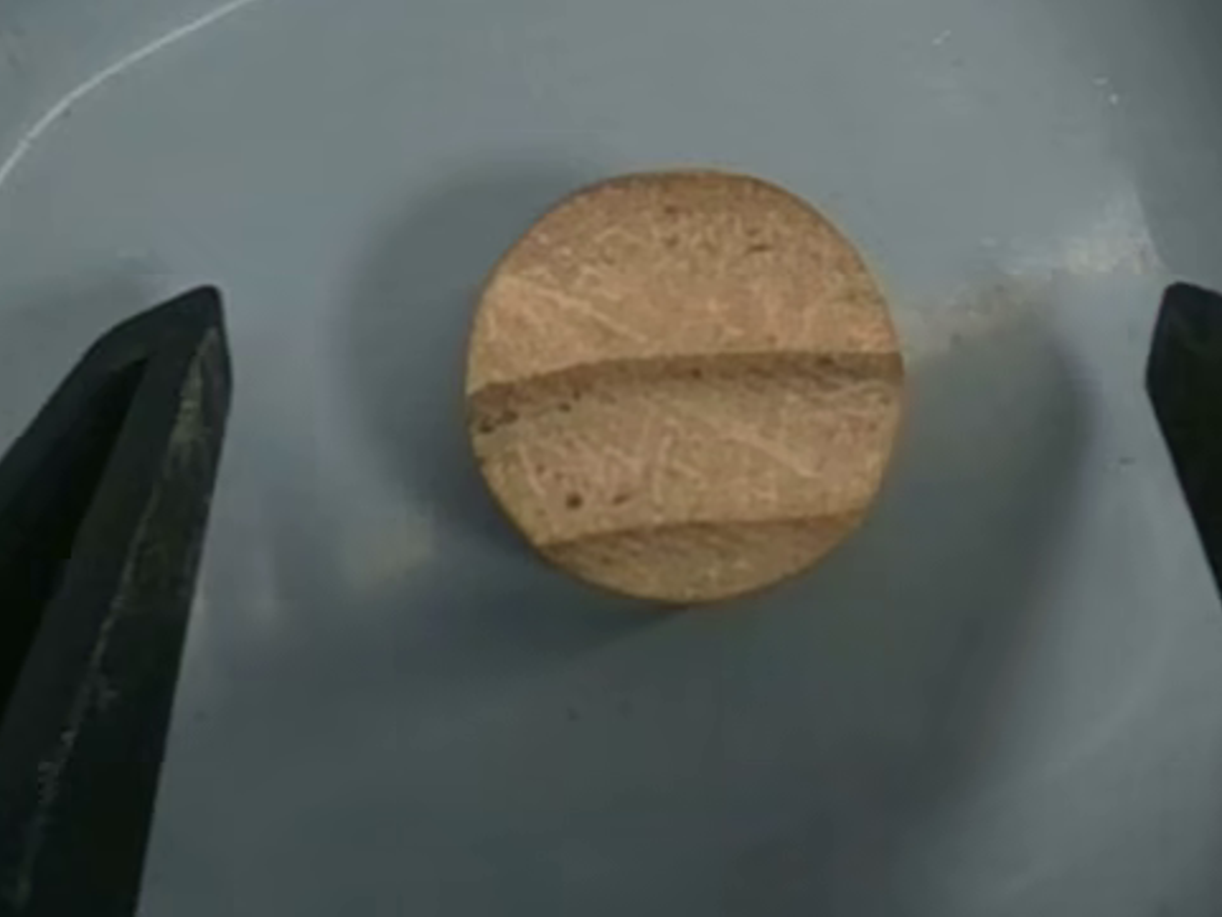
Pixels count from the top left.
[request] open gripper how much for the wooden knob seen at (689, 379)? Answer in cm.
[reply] 3.3 cm.
